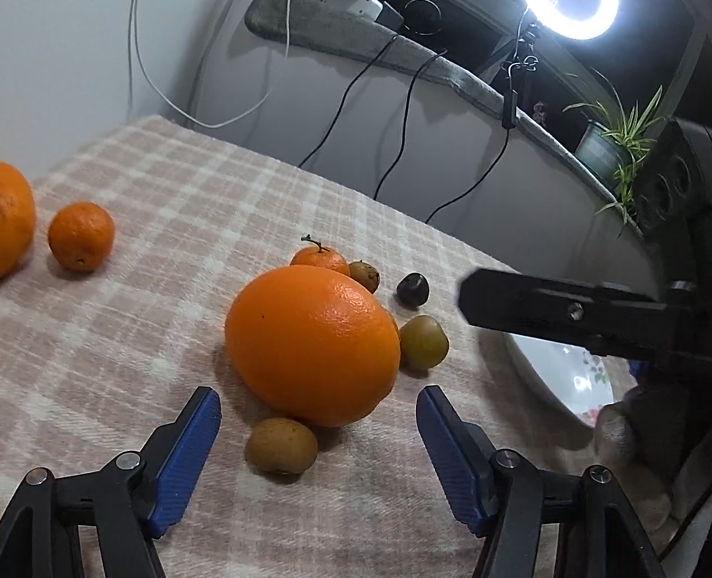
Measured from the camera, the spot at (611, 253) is 63.8 cm away.
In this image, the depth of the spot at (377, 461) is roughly 14.9 cm.
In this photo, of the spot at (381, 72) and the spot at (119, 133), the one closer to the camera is the spot at (119, 133).
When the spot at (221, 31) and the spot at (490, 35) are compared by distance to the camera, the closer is the spot at (221, 31).
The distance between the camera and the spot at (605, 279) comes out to 69.0 cm.
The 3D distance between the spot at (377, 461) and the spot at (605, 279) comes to 82.9 cm.
